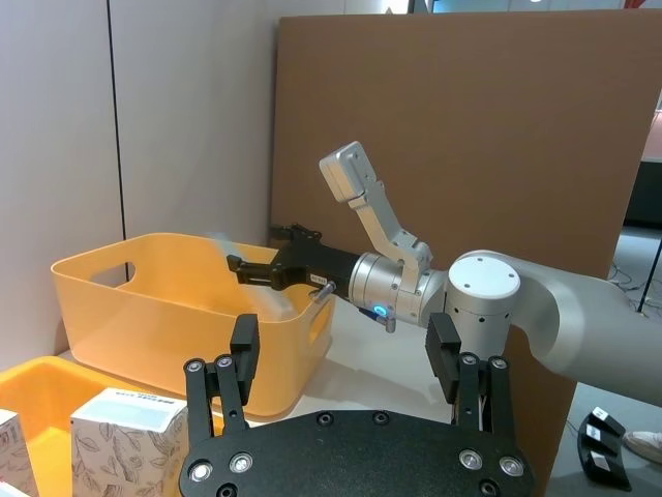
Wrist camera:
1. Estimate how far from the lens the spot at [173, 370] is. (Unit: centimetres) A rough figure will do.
41 centimetres
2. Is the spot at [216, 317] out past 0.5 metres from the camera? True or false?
false
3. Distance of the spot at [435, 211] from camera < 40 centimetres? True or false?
false
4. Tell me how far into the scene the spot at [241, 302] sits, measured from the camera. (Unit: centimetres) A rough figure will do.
60 centimetres
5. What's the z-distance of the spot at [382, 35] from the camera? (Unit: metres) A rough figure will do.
0.79 metres
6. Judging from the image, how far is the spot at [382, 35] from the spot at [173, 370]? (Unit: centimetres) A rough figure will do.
71 centimetres
